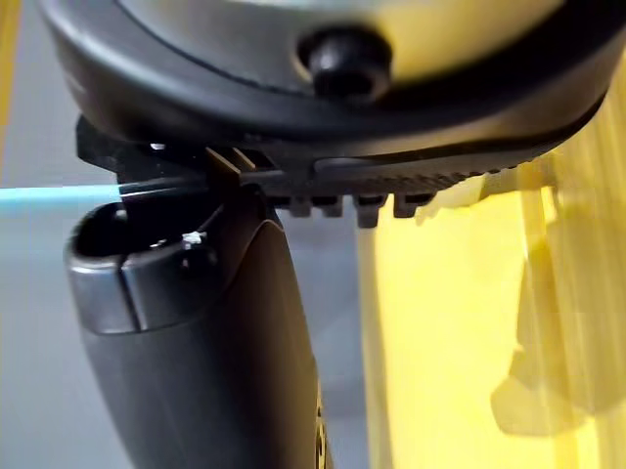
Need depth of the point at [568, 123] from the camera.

Around 62 millimeters

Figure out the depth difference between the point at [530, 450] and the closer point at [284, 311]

Around 29 millimeters

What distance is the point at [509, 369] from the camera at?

Around 108 millimeters

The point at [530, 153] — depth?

Around 68 millimeters

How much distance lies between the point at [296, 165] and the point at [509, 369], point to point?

Around 108 millimeters

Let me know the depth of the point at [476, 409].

Around 113 millimeters

